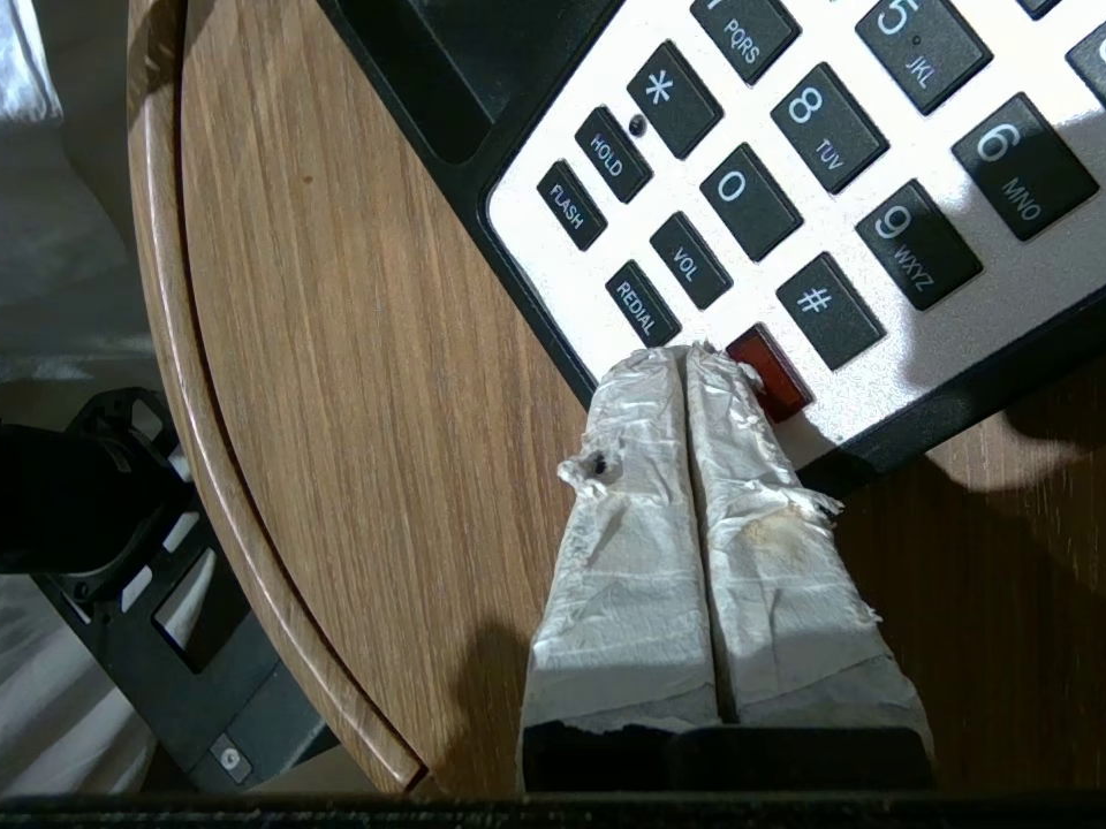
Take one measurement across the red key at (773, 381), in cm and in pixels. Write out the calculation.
Physical size ~ 1.5 cm
Edges: (742, 334), (795, 414)
Size in the image = sqrt((795 - 742)**2 + (414 - 334)**2) = 96 px
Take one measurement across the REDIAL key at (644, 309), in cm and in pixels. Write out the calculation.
Physical size ~ 1.5 cm
Edges: (618, 272), (668, 343)
Size in the image = sqrt((668 - 618)**2 + (343 - 272)**2) = 87 px
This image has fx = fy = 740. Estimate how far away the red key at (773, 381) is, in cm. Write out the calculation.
Depth = focal length * physical size / size in the image = 740 * 1.5 / 96 = 11.6 cm
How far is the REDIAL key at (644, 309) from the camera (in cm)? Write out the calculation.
Depth = focal length * physical size / size in the image = 740 * 1.5 / 87 = 12.8 cm
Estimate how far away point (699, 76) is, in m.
0.109
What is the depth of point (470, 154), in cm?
14.5
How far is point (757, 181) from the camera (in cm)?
10.8
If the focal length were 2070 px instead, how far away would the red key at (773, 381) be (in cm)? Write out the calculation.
Depth = focal length * physical size / size in the image = 2070 * 1.5 / 96 = 32.3 cm
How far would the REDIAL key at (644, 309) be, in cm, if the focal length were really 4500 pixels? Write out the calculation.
Depth = focal length * physical size / size in the image = 4500 * 1.5 / 87 = 77.6 cm
